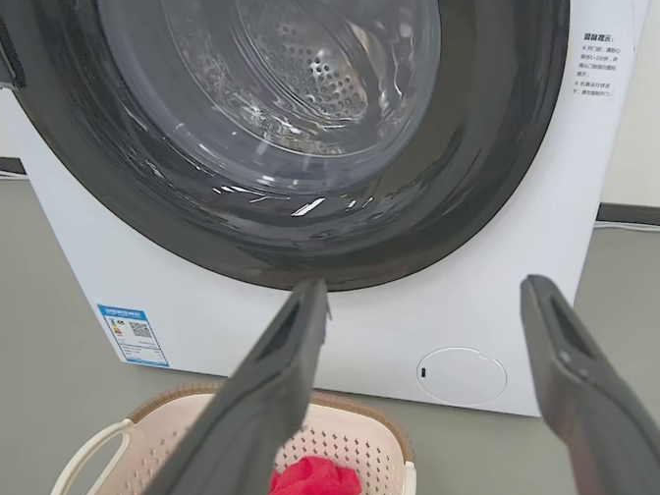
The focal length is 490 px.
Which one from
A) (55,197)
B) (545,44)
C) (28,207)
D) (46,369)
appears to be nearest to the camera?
(545,44)

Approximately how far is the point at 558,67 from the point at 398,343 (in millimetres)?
391

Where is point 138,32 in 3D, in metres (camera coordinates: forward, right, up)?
(0.518, -0.188, 0.214)

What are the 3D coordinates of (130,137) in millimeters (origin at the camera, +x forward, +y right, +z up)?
(548, -206, 116)

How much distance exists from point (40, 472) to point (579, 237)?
739 millimetres

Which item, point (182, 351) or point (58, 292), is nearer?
point (182, 351)

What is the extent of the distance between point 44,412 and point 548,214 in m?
0.763

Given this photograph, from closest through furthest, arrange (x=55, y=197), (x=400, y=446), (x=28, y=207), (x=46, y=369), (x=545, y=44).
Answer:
(x=545, y=44)
(x=400, y=446)
(x=55, y=197)
(x=46, y=369)
(x=28, y=207)

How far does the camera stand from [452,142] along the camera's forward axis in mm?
442

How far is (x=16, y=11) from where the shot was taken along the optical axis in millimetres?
484

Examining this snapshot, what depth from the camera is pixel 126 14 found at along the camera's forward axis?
0.507 meters

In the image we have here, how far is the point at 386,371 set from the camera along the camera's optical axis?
669 millimetres

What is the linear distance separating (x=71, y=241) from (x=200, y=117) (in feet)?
0.874

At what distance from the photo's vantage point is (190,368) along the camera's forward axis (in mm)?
782

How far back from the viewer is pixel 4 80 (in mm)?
509

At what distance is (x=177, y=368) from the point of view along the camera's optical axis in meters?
0.793

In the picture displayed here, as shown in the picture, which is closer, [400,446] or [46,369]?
[400,446]

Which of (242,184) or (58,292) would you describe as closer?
(242,184)

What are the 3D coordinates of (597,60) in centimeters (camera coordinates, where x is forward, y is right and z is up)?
(36.8, 21.9, 15.6)

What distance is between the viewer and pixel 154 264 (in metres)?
0.662

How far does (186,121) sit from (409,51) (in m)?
0.252

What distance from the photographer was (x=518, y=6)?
14.11 inches

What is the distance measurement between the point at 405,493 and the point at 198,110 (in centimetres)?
43.9
